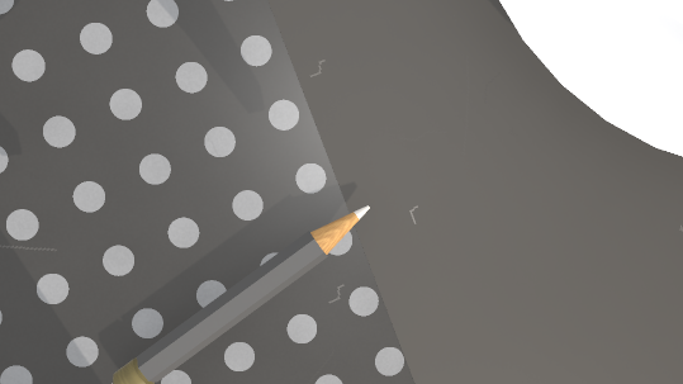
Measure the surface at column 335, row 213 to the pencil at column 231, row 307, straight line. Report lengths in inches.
1.6 in.
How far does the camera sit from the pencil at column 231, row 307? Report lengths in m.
0.166 m.
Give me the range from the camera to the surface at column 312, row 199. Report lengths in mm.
175 mm.
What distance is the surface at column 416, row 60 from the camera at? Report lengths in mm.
175 mm.
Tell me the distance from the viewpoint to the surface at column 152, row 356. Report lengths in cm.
16.5 cm.
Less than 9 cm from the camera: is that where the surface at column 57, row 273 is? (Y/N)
N.
